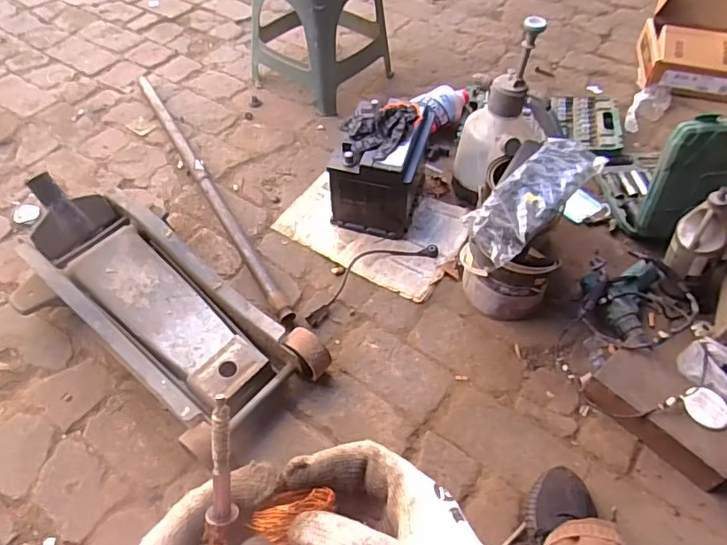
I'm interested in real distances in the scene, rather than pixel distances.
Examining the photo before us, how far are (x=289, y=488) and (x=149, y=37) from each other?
164.8 centimetres

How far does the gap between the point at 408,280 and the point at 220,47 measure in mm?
983

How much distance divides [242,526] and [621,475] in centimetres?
77.7

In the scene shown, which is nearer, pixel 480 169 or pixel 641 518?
pixel 641 518

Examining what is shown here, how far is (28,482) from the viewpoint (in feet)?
2.646

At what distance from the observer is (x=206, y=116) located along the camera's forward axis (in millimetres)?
1344

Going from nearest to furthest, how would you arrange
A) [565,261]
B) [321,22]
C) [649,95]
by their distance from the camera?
[565,261] → [321,22] → [649,95]

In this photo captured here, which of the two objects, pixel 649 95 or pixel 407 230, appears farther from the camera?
pixel 649 95

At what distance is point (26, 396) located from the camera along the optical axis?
0.897 meters

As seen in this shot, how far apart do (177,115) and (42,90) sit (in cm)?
40.7

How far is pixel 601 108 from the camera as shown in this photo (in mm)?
1274

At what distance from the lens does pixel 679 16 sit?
4.789ft

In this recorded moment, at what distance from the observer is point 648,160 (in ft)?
3.886

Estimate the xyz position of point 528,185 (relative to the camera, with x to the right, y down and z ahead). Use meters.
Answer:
(0.276, -0.146, 0.896)

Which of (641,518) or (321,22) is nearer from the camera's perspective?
(641,518)

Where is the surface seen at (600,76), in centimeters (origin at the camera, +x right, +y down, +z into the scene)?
(63.4, -52.5, 143.0)

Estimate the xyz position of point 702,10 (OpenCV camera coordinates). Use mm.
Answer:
(892, -691, 1413)

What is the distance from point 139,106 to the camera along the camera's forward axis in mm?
1364

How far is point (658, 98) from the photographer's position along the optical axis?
4.298 feet

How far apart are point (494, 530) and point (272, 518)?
0.643m

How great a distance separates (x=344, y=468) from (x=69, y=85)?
152.8 cm

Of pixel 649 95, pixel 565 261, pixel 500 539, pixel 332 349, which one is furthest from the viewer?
pixel 649 95

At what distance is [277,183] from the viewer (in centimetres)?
121.8
